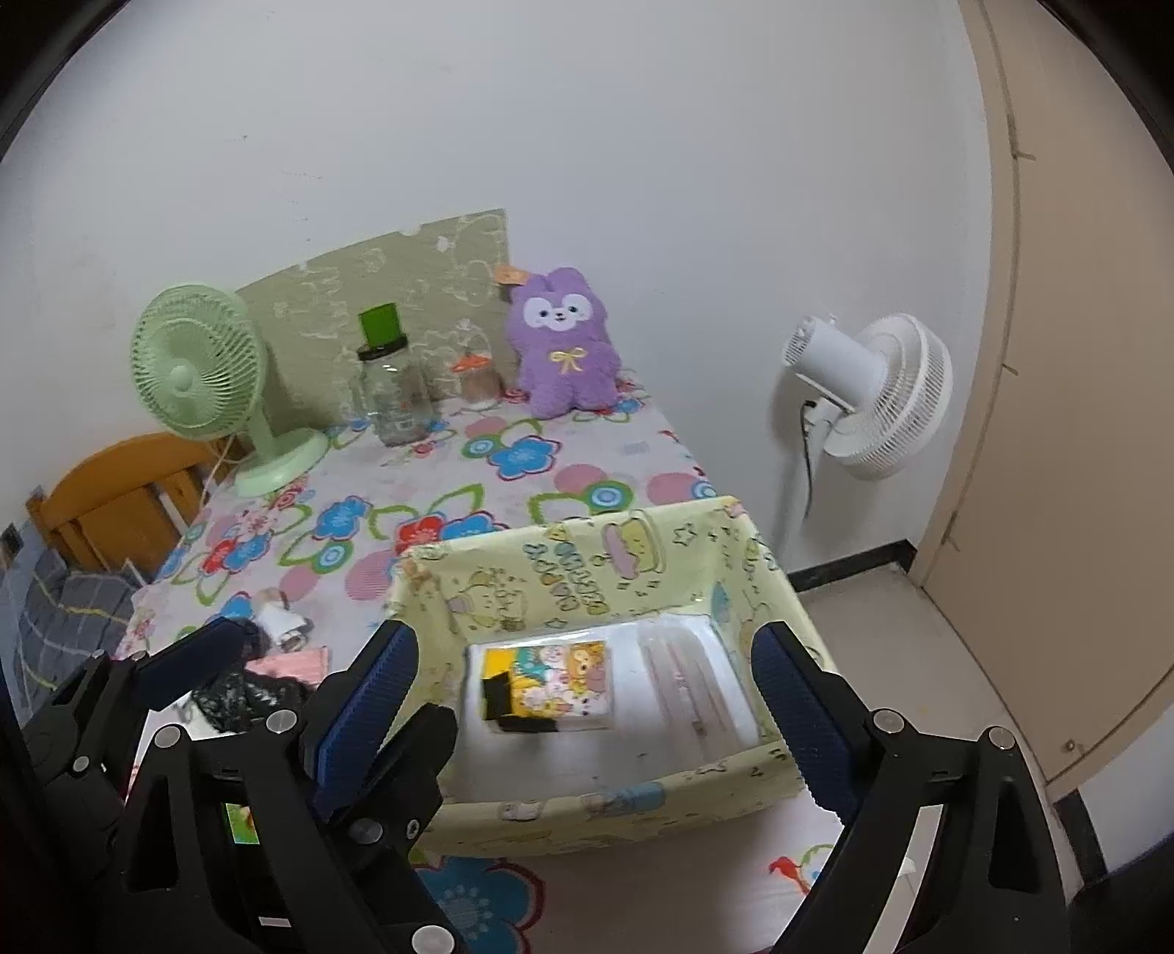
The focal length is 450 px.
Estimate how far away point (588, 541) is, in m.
0.252
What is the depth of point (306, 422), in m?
0.672
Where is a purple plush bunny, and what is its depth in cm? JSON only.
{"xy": [556, 329], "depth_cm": 55.7}
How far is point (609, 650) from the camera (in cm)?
28.0
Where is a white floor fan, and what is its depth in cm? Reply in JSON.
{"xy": [886, 382], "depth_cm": 55.1}
